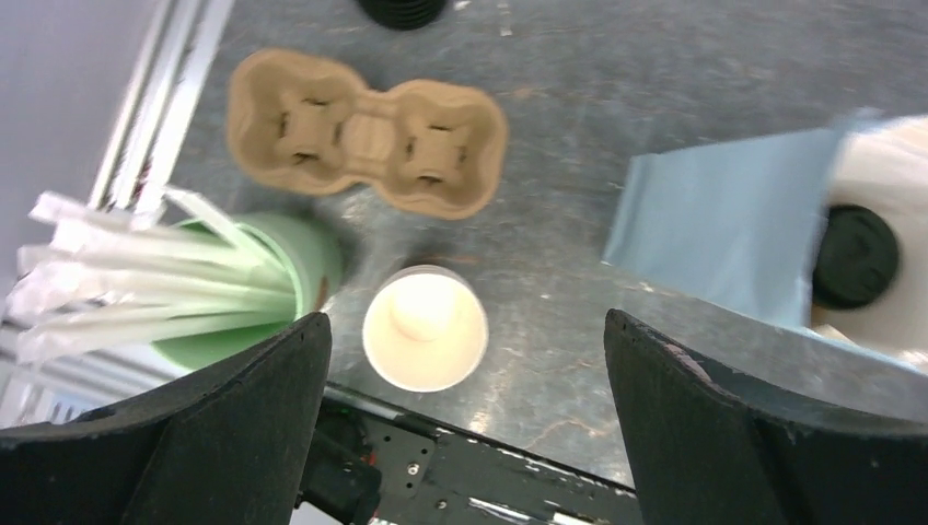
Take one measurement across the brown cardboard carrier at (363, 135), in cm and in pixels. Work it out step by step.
Real span ≈ 21.4 cm
Edge pixels: (229, 108), (501, 164)
Apparent span = √((501 − 229)² + (164 − 108)²) = 278 px
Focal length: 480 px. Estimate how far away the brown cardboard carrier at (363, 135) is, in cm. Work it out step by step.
Distance = focal length × real span ÷ apparent span = 480 × 21.4 ÷ 278 = 36.9 cm
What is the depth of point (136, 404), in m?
0.081
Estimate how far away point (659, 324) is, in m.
0.499
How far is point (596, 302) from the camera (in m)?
0.488
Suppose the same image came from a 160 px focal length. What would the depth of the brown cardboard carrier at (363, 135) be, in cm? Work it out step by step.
Distance = focal length × real span ÷ apparent span = 160 × 21.4 ÷ 278 = 12.3 cm
